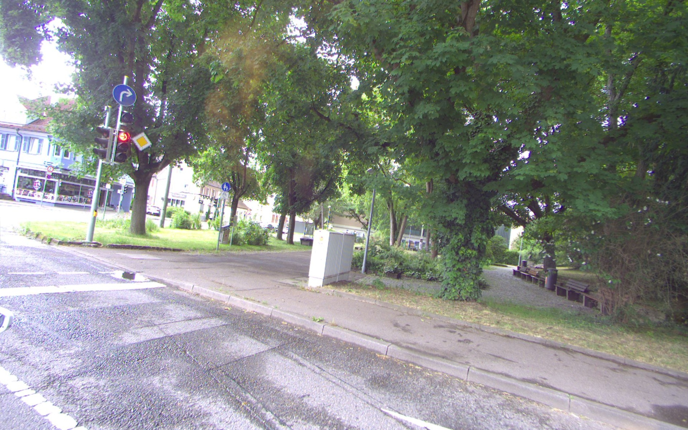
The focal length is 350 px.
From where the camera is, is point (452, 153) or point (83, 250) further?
point (83, 250)

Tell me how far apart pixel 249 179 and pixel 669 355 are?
1225 inches

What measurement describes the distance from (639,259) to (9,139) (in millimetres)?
52103

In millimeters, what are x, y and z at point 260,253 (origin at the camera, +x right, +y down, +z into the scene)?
(-4242, 1390, 17631)

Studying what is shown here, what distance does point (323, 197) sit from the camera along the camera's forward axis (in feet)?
92.3

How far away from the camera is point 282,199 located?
27365mm

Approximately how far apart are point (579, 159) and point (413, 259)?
13448mm

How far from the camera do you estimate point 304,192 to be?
26.7m

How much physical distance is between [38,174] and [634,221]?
158ft

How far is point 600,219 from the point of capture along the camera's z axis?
19.3 feet

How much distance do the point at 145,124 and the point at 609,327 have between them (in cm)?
1652

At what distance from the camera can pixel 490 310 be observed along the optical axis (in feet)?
25.4

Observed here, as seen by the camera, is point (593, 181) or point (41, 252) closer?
point (593, 181)

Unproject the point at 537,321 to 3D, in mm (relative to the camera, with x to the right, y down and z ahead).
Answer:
(4238, 2065, 7805)

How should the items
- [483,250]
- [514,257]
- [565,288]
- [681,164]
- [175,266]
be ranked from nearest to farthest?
[483,250], [175,266], [681,164], [565,288], [514,257]

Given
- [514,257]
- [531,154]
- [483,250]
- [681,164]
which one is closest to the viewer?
[531,154]

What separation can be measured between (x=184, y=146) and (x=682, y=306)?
16636mm

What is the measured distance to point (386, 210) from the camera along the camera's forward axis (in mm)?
43113

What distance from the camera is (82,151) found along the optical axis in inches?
561

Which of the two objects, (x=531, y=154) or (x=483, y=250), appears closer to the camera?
(x=531, y=154)

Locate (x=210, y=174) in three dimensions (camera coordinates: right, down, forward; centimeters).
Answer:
(-980, -349, 2562)

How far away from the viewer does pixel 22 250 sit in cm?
850

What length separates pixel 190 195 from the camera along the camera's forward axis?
191ft
